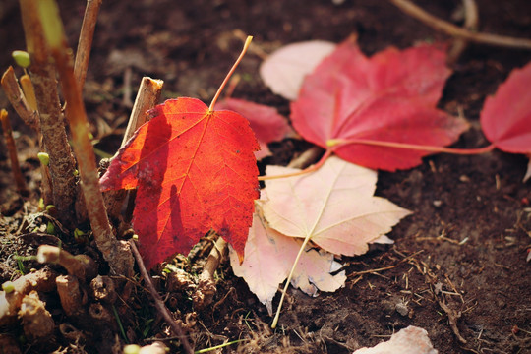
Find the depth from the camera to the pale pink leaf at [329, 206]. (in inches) The camera is 9.9 in from the pale pink leaf at [329, 206].
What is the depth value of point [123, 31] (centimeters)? Depth: 34.9 cm.
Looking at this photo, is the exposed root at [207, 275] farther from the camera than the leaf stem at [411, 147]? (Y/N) N
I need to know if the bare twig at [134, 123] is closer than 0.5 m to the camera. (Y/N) Y
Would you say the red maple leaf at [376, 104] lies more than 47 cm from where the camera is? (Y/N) N
